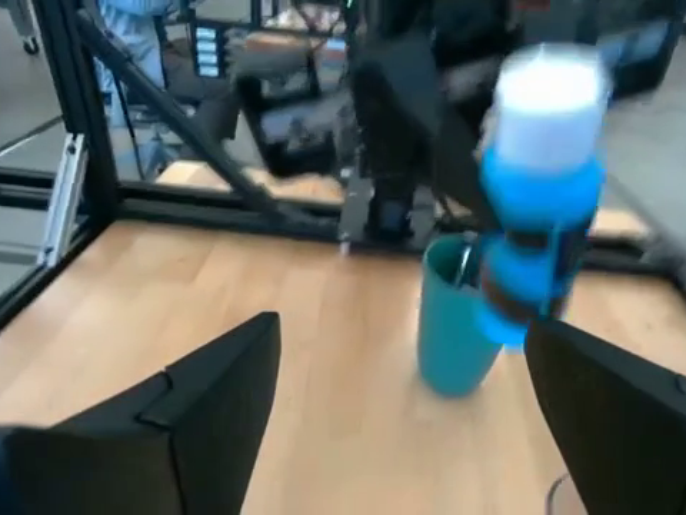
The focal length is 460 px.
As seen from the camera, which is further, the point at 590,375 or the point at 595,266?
the point at 595,266

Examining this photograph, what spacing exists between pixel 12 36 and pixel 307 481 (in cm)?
547.4

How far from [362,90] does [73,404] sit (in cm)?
34.5

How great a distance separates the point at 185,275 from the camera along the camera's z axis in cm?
51.8

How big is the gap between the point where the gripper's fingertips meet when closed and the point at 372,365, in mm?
326

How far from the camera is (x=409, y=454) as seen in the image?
353 millimetres

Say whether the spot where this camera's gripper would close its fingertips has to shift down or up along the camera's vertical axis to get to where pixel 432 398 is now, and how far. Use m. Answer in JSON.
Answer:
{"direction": "down", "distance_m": 0.103}

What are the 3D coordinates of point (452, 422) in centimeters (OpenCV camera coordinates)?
(9.0, 13.6, 37.8)

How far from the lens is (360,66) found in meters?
0.167

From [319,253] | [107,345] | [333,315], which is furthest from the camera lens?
[319,253]

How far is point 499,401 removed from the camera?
1.308ft

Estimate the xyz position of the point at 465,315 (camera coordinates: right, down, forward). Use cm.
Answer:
(8.9, 4.2, 33.4)

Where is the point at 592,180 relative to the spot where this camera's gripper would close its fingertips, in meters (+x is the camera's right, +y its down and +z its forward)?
(0.051, -0.038, 0.012)

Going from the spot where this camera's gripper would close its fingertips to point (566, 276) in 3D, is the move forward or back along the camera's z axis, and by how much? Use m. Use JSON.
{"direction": "forward", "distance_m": 0.032}

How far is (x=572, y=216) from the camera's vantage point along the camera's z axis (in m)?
0.124

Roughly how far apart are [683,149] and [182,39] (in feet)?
12.406

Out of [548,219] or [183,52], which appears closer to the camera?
[548,219]

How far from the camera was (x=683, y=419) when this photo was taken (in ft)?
0.195

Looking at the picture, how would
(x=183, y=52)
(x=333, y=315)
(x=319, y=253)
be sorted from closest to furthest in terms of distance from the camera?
(x=333, y=315), (x=319, y=253), (x=183, y=52)

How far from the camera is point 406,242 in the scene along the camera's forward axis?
0.569 meters

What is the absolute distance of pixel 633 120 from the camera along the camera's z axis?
4.104 m

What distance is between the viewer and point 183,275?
0.517 meters

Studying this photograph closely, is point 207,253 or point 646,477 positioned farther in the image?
point 207,253

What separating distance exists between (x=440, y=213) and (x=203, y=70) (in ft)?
5.096

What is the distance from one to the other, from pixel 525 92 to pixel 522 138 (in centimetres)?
1.1

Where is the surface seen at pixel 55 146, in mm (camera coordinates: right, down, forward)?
(-1677, -647, 2771)

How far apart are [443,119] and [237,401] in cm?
11.8
